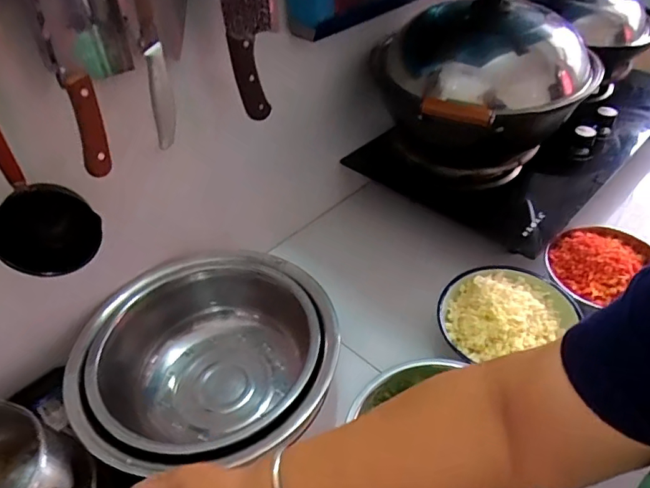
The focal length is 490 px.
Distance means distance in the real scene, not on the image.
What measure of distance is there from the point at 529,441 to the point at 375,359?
17.41 inches

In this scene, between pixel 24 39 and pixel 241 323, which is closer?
pixel 24 39

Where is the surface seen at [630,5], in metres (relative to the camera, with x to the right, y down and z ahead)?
(0.611, -0.472, 0.978)

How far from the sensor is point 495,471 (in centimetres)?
29.5

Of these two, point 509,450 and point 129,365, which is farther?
point 129,365

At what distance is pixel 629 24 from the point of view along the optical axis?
3.161ft

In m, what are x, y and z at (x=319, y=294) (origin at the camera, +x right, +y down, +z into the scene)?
(-0.007, 0.071, 0.676)

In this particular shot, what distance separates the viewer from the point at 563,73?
0.737 metres

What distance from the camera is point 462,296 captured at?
2.333ft

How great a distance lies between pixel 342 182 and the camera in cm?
95.6

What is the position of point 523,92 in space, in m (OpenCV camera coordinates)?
(0.284, -0.215, 0.699)

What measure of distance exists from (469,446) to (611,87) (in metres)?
0.977

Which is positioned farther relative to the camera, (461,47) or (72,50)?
(461,47)

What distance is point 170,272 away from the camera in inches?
27.62

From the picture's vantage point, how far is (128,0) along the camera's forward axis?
1.700 ft

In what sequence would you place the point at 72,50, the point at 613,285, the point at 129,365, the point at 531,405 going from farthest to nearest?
1. the point at 613,285
2. the point at 129,365
3. the point at 72,50
4. the point at 531,405

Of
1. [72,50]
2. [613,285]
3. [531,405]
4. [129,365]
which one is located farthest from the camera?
[613,285]

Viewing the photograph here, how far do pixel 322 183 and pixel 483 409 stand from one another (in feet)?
2.297

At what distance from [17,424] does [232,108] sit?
1.725 feet

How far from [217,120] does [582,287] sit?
0.635 meters

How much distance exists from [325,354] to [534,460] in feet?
1.140

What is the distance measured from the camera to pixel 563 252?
771 millimetres

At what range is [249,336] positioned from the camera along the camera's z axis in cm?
74.7
